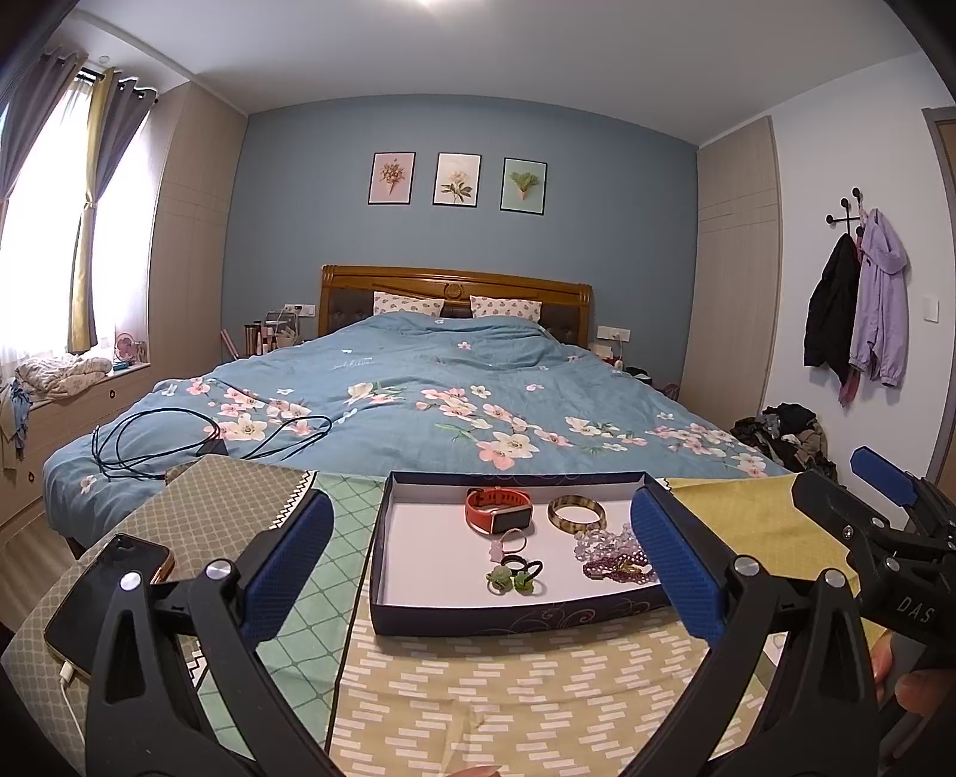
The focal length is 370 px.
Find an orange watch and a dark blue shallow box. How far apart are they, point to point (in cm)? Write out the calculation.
Orange watch: pixel (496, 511), depth ≈ 32.0 cm
Dark blue shallow box: pixel (429, 559), depth ≈ 28.1 cm
Difference in the image plane ≈ 6.4 cm
Depth difference = 32.0 - 28.1 = 3.9 cm
Total distance = √(difference in the image plane² + depth difference²) = √(6.4² + 3.9²) = 7.5 cm
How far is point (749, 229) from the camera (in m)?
1.721
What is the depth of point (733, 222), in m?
1.871
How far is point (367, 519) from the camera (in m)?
0.327
